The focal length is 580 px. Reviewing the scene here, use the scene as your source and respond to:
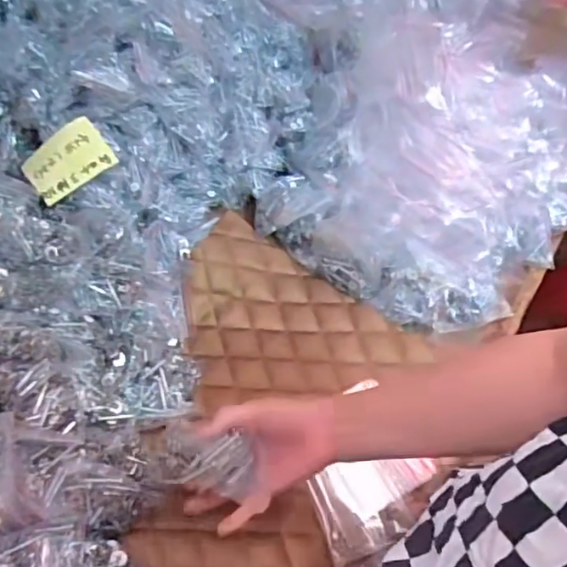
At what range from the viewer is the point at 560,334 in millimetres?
432

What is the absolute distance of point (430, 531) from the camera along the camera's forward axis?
0.374m

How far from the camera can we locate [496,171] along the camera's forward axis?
2.654 feet

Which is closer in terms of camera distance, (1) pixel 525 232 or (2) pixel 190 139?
(2) pixel 190 139

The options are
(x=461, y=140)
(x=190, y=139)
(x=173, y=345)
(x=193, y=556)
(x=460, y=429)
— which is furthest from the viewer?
(x=461, y=140)

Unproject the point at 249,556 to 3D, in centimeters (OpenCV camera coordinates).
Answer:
(-3.4, 26.7, 54.7)

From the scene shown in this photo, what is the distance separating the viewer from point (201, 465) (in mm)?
488

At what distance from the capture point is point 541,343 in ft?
1.435

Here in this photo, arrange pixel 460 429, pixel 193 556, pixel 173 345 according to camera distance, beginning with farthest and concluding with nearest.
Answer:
pixel 173 345 > pixel 193 556 > pixel 460 429

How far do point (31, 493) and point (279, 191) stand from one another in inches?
19.21

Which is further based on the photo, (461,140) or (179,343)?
(461,140)

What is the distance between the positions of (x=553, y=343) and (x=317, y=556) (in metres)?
0.299

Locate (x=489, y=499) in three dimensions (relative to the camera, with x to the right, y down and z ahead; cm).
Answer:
(10.6, 11.3, 30.7)

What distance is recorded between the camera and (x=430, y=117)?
828mm

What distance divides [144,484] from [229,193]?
405 millimetres

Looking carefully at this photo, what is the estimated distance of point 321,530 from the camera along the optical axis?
56.4 centimetres

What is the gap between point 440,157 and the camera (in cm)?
80.5

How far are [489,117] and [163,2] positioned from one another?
1.510 ft

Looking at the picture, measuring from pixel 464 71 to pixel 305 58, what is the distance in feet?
0.810

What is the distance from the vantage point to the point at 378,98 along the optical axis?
812mm

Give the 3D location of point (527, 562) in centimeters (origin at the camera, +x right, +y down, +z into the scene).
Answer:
(10.7, 12.3, 25.8)

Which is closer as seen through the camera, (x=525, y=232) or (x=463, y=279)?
(x=463, y=279)

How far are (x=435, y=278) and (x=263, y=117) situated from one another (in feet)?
1.016
